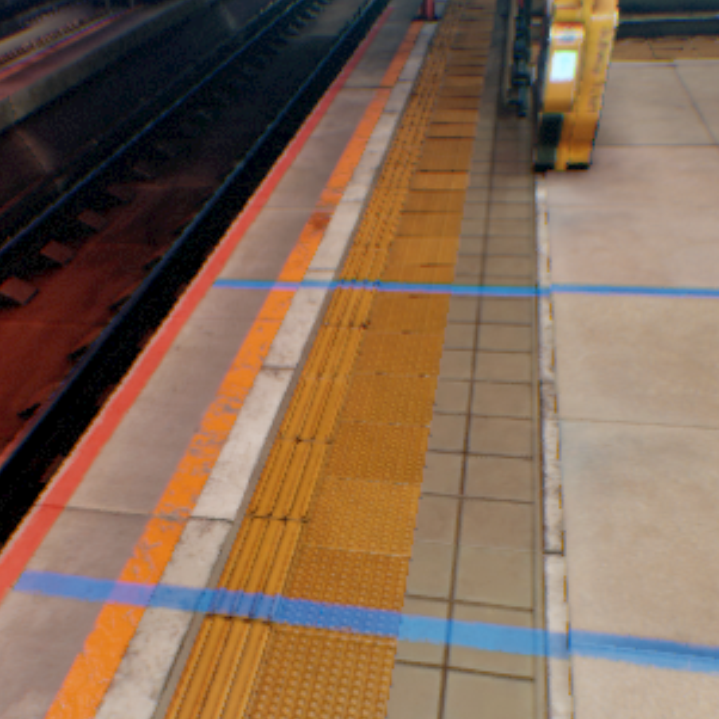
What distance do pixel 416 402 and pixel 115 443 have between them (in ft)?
5.56

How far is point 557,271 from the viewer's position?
571 centimetres

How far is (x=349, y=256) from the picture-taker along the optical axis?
240 inches

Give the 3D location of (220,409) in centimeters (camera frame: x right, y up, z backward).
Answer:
(-81, -31, -439)

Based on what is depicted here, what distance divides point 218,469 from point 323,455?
552 millimetres

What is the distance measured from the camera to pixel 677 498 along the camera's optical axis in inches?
142

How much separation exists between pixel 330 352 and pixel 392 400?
66 centimetres

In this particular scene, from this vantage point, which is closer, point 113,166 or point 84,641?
point 84,641

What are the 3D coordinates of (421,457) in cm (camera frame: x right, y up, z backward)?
(31, -53, -394)

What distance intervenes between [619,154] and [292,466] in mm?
5288

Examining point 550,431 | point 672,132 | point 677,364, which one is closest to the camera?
point 550,431

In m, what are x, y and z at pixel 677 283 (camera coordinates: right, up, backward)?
(2.08, 0.44, -5.49)

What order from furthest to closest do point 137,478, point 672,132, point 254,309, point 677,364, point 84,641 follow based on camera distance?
1. point 672,132
2. point 254,309
3. point 677,364
4. point 137,478
5. point 84,641

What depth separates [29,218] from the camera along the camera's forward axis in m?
10.9

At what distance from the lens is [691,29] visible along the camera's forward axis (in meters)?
11.6

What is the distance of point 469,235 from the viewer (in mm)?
6381

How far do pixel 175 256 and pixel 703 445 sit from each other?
20.1 ft

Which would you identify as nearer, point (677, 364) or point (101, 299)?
point (677, 364)

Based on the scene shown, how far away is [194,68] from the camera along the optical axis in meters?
16.9

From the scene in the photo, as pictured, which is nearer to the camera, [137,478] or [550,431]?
[137,478]

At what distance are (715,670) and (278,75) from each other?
1612 centimetres

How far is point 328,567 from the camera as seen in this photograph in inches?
129

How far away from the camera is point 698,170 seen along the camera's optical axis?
24.0 ft
